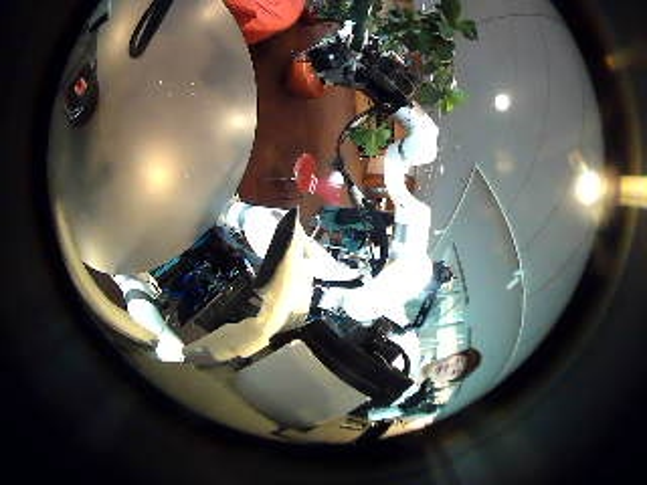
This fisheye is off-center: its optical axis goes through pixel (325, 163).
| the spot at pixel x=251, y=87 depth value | 542 mm |
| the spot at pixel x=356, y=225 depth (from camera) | 2473 mm |
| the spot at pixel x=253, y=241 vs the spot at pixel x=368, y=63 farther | the spot at pixel x=253, y=241 |
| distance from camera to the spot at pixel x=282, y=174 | 1947 mm |
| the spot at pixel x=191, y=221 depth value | 330 mm |
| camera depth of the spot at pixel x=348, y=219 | 2597 mm |
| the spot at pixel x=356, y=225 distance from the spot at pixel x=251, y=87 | 2495 mm |
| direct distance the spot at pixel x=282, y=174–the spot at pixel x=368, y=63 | 1831 mm |
